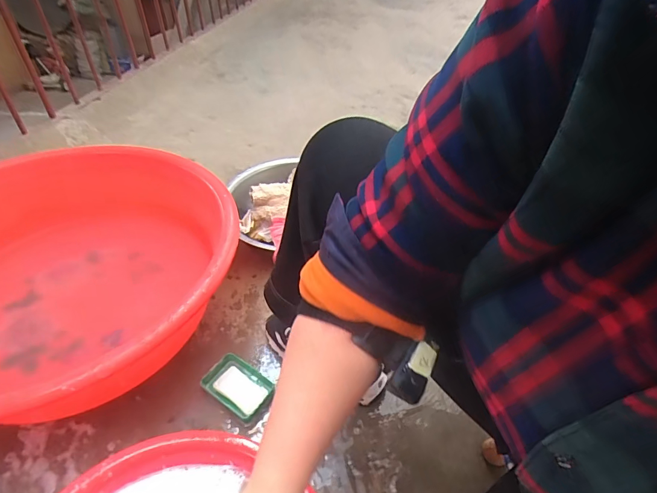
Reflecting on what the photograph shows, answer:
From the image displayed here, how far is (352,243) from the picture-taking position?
299 millimetres

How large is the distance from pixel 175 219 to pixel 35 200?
1.046ft

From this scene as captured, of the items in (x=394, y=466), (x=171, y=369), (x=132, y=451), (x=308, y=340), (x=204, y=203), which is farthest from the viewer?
(x=204, y=203)

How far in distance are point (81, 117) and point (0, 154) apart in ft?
0.961

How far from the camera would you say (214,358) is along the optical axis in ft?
2.403

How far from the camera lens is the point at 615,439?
174mm

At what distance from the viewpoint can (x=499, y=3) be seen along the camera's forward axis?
0.562ft

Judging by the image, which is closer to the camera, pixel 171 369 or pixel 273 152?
pixel 171 369

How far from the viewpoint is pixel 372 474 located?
0.596 metres

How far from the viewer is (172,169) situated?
91.6 cm

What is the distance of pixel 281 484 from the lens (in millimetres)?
288

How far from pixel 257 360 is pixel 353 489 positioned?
0.901ft

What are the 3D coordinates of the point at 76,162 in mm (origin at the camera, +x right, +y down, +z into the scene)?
(-597, -199, 913)

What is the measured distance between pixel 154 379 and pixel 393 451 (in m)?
0.432

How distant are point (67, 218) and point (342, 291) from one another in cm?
93.2

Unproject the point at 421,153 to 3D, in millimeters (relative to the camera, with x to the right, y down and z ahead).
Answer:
(55, -55, 229)

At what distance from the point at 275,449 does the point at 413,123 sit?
0.261m

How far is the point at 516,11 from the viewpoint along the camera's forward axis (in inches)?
6.64

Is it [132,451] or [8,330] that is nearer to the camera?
[132,451]

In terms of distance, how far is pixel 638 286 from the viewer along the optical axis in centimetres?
16.9

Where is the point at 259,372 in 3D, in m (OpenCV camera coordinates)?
(-0.127, 0.231, 0.708)

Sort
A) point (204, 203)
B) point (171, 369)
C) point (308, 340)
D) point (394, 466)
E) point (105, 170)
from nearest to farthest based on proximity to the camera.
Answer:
point (308, 340) → point (394, 466) → point (171, 369) → point (204, 203) → point (105, 170)

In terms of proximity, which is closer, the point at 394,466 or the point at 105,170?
the point at 394,466
